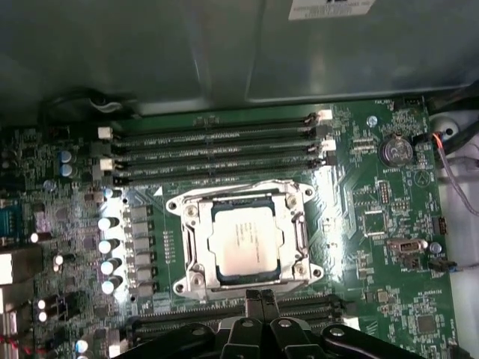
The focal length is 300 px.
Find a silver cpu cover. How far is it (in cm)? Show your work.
Position in the image: (197, 237)
Edges: (183, 246), (306, 233)
Size in the image = sqrt((306 - 183)**2 + (246 - 233)**2) = 124 px
True size ~ 8.3 cm
Distance = focal length * true size / size in the image = 300 * 8.3 / 124 = 20.1 cm
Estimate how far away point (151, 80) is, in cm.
16.0
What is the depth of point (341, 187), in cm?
20.9
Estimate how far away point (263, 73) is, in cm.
16.1
